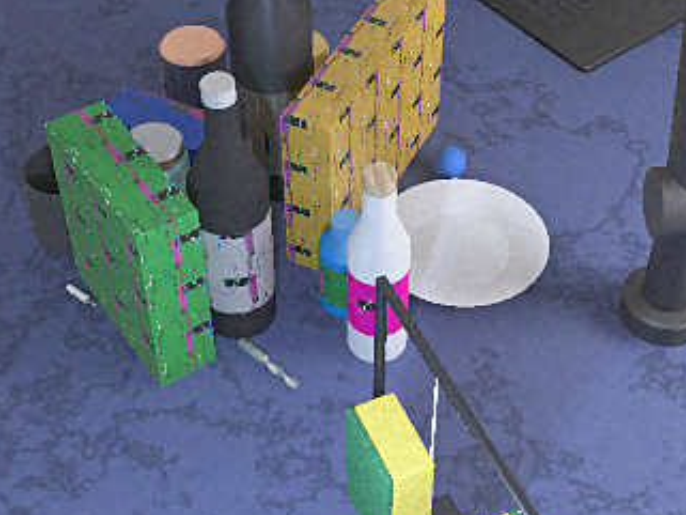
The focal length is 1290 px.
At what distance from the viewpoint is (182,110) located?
4.704 feet

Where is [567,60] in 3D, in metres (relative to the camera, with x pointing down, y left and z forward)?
(-0.249, -0.284, 1.611)

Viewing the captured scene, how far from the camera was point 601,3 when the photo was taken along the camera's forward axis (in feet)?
5.529

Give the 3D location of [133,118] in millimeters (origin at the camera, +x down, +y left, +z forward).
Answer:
(-153, 228, 1424)

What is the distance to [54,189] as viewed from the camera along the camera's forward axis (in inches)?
56.19

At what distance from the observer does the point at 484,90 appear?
1.580 meters

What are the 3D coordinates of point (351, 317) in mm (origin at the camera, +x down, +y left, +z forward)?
(58, -9, 1261)

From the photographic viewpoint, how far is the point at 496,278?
1357 millimetres

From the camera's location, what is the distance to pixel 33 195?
4.402 feet

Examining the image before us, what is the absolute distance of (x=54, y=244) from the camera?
1.386 metres

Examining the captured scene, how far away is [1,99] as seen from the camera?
1.571 metres

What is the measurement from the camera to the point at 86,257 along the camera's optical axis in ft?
4.298
